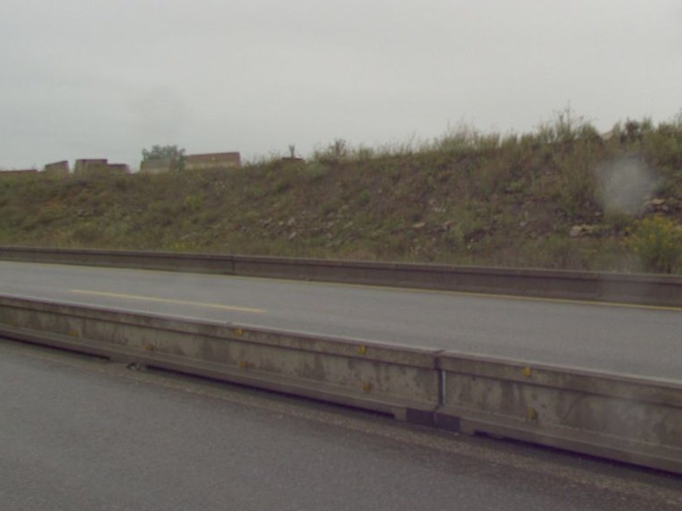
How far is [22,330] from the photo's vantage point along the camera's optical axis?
35.6ft

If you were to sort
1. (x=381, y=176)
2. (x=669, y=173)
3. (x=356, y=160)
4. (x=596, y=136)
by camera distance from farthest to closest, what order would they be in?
(x=356, y=160)
(x=381, y=176)
(x=596, y=136)
(x=669, y=173)

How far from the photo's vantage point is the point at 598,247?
71.8 feet

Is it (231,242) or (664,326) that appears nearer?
(664,326)

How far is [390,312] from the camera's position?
13.1m

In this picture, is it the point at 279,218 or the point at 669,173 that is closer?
the point at 669,173

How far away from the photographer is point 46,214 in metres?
43.2

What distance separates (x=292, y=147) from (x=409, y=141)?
19.2 feet

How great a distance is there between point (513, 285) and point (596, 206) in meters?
9.42

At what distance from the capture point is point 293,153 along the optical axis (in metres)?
36.6

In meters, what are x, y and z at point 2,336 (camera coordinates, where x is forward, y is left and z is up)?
(11.11, 3.92, -0.90)

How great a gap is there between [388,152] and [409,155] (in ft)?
2.97

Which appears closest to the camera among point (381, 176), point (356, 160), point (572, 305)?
point (572, 305)

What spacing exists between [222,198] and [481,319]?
27.0 meters

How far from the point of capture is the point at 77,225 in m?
41.4

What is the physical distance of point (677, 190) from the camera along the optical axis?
70.9ft

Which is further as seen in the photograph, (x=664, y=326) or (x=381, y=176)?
(x=381, y=176)

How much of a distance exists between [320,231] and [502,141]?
683cm

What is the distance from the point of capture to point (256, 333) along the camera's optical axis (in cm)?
1119

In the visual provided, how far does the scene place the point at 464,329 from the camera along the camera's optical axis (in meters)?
10.7

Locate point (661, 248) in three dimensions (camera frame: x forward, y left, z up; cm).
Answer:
(1808, -674, 12)

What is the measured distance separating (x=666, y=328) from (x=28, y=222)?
3731 centimetres

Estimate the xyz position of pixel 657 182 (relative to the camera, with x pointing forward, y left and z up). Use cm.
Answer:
(2269, -839, 188)
